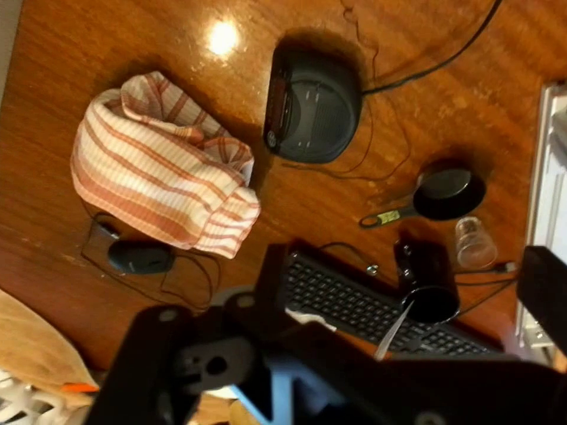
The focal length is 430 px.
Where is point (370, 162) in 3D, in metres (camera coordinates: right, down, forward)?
(0.115, -0.066, 0.564)

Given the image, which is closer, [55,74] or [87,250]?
[55,74]

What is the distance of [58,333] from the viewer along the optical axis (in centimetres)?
89.9

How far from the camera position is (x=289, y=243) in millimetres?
678

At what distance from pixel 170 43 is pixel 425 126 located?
31.4 cm

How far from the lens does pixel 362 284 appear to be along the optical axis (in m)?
0.682

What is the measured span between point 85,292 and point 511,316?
762 mm

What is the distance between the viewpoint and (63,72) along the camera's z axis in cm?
54.5

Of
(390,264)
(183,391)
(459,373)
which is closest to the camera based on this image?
(459,373)

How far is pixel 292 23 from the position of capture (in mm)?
467

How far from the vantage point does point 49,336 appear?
0.909 m

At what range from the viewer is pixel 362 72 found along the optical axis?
0.490 meters

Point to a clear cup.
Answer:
(474, 243)

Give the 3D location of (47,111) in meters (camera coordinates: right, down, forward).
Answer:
(-0.300, -0.130, 0.583)

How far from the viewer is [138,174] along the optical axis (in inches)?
20.34

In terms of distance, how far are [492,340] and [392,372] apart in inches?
31.71

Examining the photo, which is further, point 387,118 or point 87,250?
point 87,250

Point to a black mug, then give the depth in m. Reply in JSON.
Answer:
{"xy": [425, 283], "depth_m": 0.577}

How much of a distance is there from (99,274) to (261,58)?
502 mm
